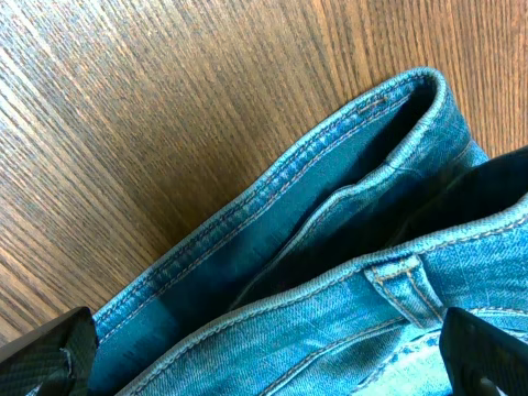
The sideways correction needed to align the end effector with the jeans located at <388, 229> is 4 centimetres right.
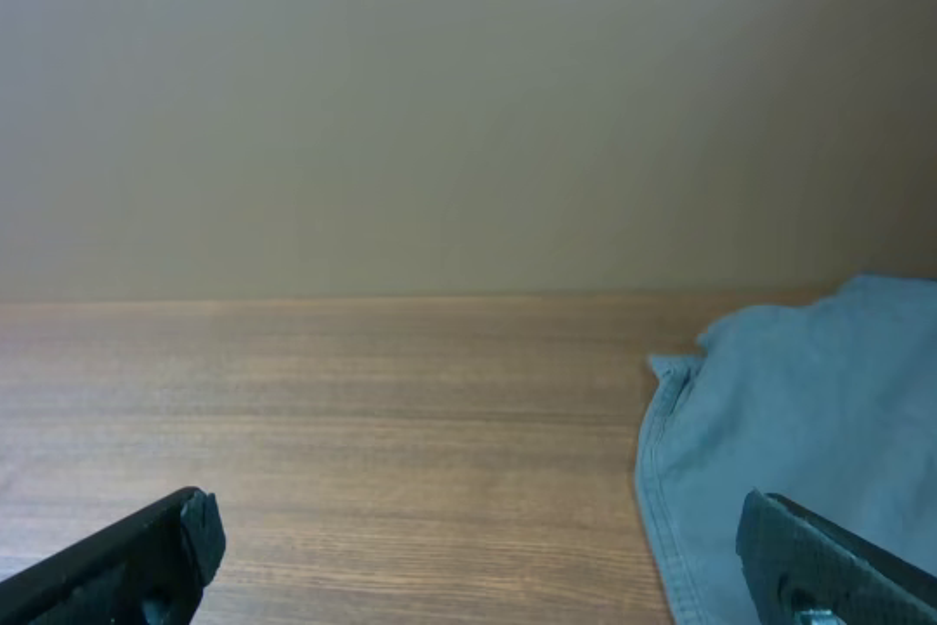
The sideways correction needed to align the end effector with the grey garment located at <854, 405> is 22 centimetres right.
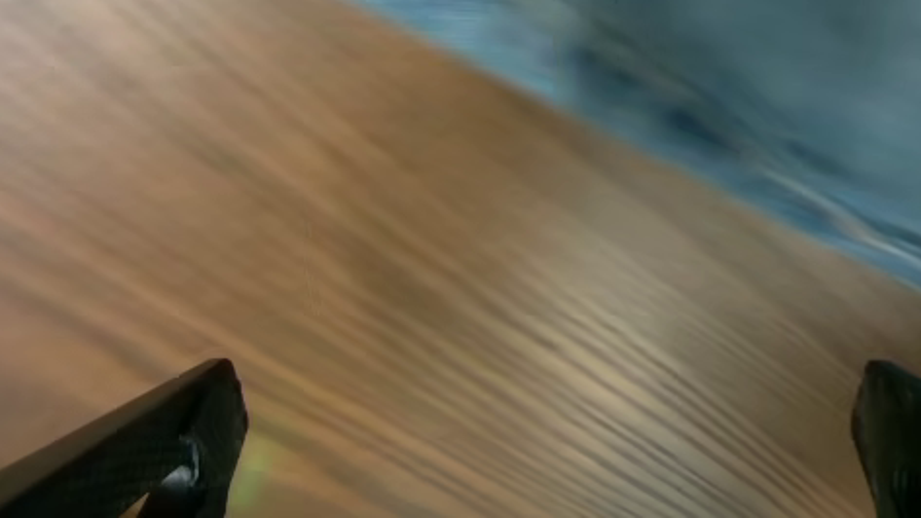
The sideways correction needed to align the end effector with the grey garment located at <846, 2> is 5 centimetres right.
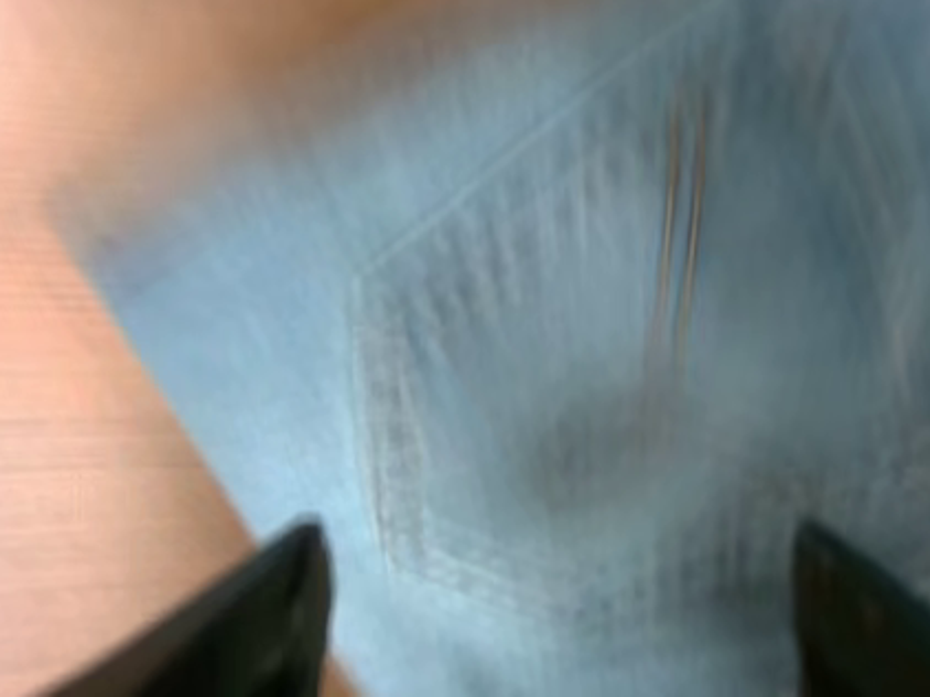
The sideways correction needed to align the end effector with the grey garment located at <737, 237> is 5 centimetres right.
